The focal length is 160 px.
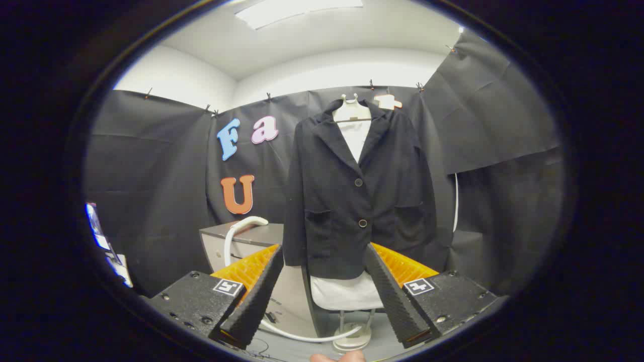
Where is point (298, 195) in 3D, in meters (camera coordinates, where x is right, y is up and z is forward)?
(-0.081, -0.043, 0.465)

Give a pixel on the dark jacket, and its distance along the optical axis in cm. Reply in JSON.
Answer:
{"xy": [358, 194], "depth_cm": 44.6}

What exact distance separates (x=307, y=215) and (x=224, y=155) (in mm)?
1021

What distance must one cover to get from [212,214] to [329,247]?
1.079 meters

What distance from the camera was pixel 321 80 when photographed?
1106 mm

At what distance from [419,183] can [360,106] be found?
1.228 feet

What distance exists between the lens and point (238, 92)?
133.6 centimetres

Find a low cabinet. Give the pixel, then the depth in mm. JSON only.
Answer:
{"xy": [241, 241], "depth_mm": 489}

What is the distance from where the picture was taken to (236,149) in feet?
3.445

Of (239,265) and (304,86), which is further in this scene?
(304,86)

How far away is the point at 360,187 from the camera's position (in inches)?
17.68

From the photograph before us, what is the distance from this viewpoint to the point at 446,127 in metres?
0.712

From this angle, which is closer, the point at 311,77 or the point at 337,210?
the point at 337,210

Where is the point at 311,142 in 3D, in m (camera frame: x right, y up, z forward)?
(-0.048, 0.148, 0.503)

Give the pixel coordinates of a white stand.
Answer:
(352,340)

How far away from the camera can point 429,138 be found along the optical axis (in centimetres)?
87.1

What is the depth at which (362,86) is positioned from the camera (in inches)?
39.48

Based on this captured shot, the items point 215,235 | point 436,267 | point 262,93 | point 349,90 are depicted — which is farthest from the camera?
point 262,93

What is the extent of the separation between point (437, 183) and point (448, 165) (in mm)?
148

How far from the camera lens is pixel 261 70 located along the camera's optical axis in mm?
1343
